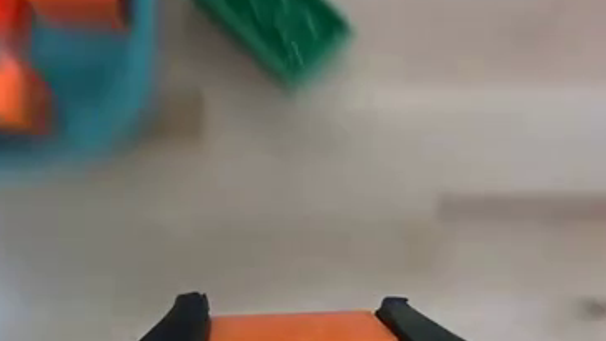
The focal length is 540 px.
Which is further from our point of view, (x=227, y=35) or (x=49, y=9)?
(x=227, y=35)

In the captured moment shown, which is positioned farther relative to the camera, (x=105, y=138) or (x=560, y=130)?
(x=560, y=130)

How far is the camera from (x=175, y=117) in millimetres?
222

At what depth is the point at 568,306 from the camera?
0.231 m

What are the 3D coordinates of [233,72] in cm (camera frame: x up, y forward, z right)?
(4.0, 22.6, -2.9)

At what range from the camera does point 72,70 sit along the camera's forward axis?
0.216 metres

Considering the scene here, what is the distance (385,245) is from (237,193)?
0.065 m

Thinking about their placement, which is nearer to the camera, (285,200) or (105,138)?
(105,138)

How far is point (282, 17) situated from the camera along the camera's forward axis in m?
0.209

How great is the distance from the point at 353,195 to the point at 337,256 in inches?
1.04

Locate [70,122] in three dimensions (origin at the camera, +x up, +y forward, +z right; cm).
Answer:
(1.9, 21.0, -9.3)

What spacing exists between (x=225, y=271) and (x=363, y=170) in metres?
0.071

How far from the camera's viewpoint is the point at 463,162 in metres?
0.233

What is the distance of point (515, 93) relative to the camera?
23.7 centimetres

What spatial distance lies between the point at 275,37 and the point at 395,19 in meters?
0.056

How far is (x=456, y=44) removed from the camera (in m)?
0.237

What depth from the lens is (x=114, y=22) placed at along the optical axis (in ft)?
0.683
